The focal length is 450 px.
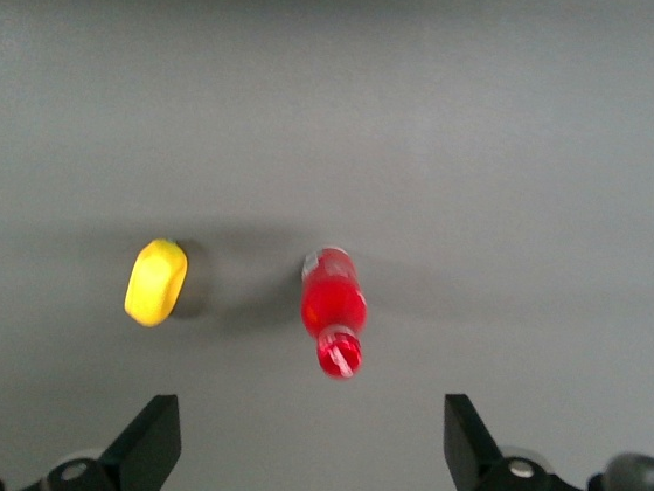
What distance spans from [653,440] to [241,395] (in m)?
0.493

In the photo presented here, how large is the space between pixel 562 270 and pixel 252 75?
370 millimetres

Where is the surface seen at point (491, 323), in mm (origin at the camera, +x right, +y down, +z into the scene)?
(177, 84, 480)

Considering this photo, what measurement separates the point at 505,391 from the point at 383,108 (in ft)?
1.107

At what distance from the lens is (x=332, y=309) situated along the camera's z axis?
322 mm

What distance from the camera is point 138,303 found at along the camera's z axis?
40.6 cm

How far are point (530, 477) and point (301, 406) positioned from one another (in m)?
0.424

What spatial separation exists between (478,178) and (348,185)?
12.9cm

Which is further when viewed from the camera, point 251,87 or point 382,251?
point 382,251

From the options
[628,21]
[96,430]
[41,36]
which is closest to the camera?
[41,36]

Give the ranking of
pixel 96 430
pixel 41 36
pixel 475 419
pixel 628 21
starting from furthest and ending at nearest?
pixel 96 430 > pixel 628 21 > pixel 41 36 > pixel 475 419

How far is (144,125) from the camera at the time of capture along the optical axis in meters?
0.413

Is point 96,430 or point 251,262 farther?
point 96,430

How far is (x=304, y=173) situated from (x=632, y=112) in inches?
12.99

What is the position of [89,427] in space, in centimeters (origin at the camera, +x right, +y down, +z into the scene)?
(-25.3, 19.4, 47.9)

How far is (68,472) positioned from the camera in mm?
98

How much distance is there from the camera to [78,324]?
45.2 cm

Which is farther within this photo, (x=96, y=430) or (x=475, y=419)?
(x=96, y=430)

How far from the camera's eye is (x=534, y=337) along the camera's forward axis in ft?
1.600

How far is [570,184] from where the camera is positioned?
1.477ft

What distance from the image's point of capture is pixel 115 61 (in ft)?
1.310

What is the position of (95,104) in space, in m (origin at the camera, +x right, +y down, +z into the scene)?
(-0.209, -0.127, 0.406)

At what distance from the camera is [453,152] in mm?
436
